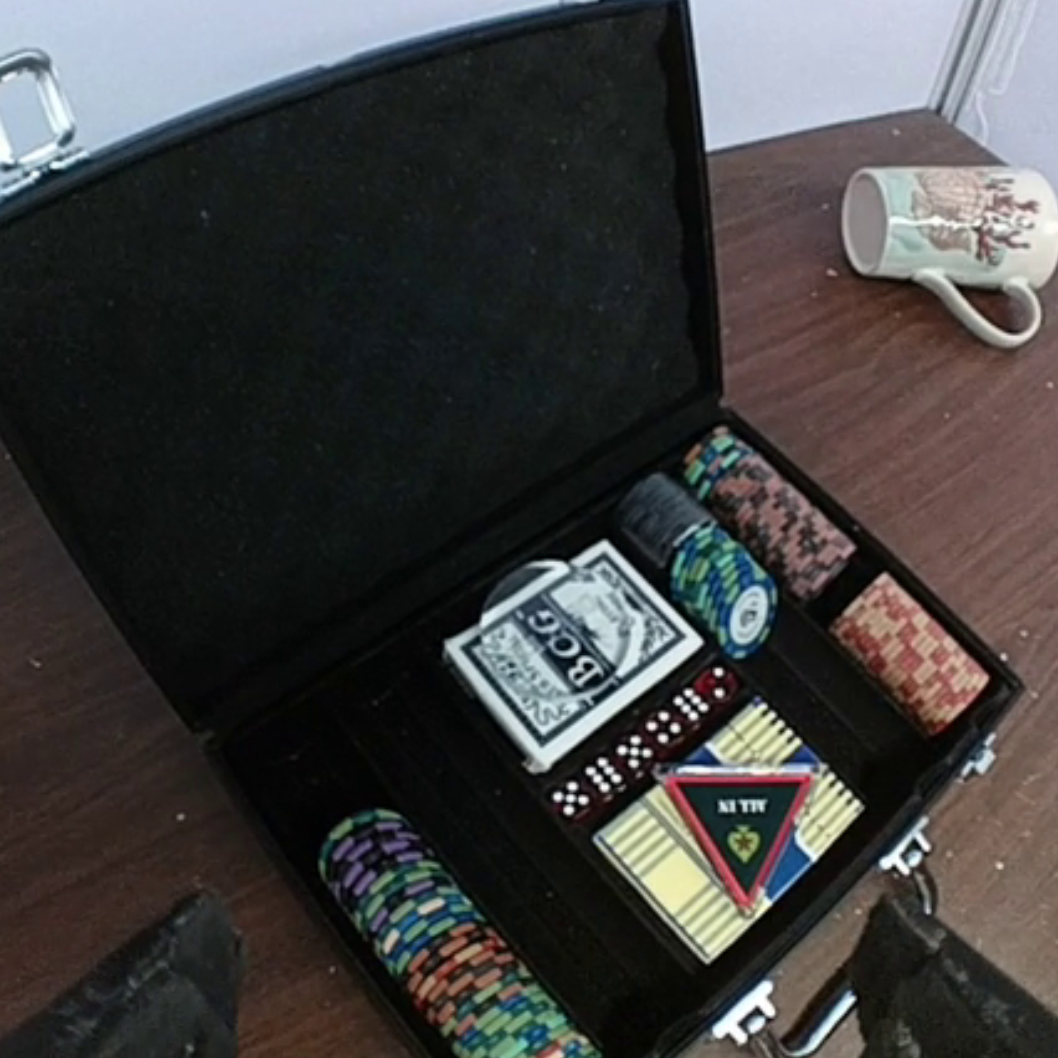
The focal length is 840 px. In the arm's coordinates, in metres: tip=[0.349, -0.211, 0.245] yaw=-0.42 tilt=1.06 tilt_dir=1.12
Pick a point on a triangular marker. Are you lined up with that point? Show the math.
Triangular marker: pixel (741, 815)
Spot straight below the gripper: (512, 1015)
Offset right in the picture ≈ 0.086 m
Offset up in the picture ≈ 0.075 m
Picture right, in the arm's axes = (cos(yaw), sin(yaw)) = (cos(-0.42), sin(-0.42)) = (0.913, -0.408)
Picture up, in the arm's axes = (-sin(yaw), cos(yaw)) = (0.408, 0.913)
Move = offset right · picture right + offset up · picture up = 0.086 · (0.913, -0.408) + 0.075 · (0.408, 0.913) = (0.109, 0.033) m
Goal = tip + move = (0.349, -0.211) + (0.109, 0.033) = (0.458, -0.178) m
Distance to move = √(0.109² + 0.033²) = 0.114 m
Lined up (within 0.02 m)? 0.114 ≥ 0.02, so no
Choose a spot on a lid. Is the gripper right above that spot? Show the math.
Lid: pixel (309, 339)
Spot straight below the gripper: (512, 1015)
Offset right in the picture ≈ -0.078 m
Offset up in the picture ≈ 0.201 m
Picture right, in the arm's axes = (cos(yaw), sin(yaw)) = (cos(-0.42), sin(-0.42)) = (0.913, -0.408)
Picture up, in the arm's axes = (-sin(yaw), cos(yaw)) = (0.408, 0.913)
Move = offset right · picture right + offset up · picture up = -0.078 · (0.913, -0.408) + 0.201 · (0.408, 0.913) = (0.011, 0.215) m
Goal = tip + move = (0.349, -0.211) + (0.011, 0.215) = (0.360, 0.004) m
Distance to move = √(0.011² + 0.215²) = 0.215 m
Lined up (within 0.02 m)? 0.215 ≥ 0.02, so no
